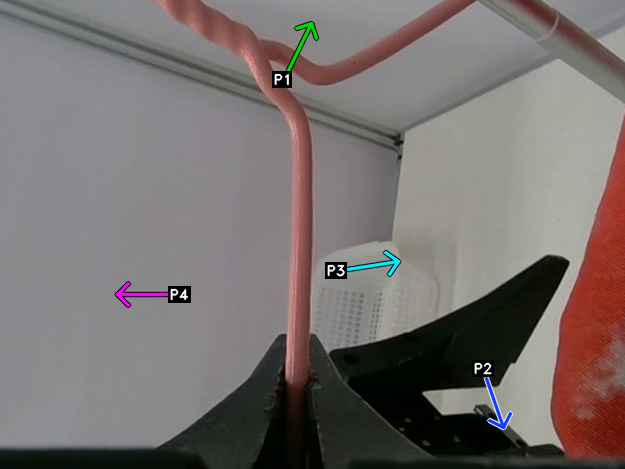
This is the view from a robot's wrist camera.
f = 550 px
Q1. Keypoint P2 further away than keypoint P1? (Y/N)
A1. N

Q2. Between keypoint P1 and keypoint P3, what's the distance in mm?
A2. approximately 344 mm

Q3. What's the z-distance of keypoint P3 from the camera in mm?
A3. approximately 751 mm

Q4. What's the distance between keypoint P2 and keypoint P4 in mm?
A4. approximately 674 mm

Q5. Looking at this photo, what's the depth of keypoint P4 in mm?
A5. approximately 818 mm

